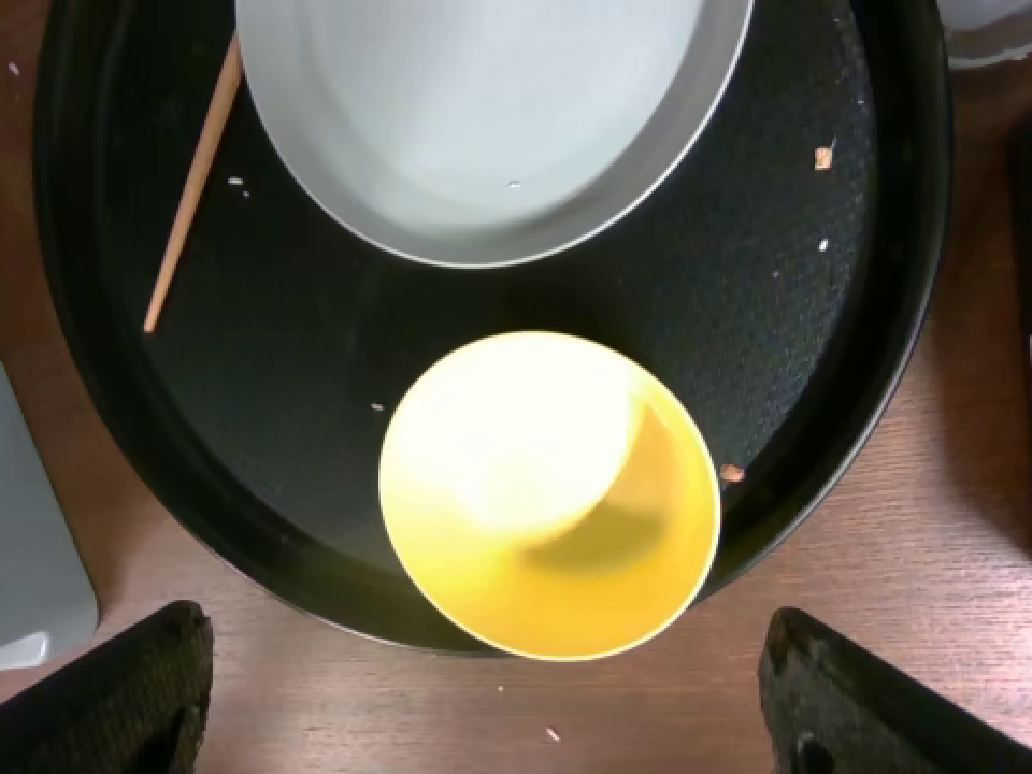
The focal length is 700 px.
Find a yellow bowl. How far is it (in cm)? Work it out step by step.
Pixel: (547, 480)
Endpoints: (381, 496), (717, 496)
Span in pixels = 717 - 381 = 336 px
Physical span ~ 12.9 cm
Distance = focal length * physical span / span in pixels = 700 * 12.9 / 336 = 26.9 cm
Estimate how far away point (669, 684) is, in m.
0.296
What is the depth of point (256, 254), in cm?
31.0
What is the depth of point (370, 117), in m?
0.275
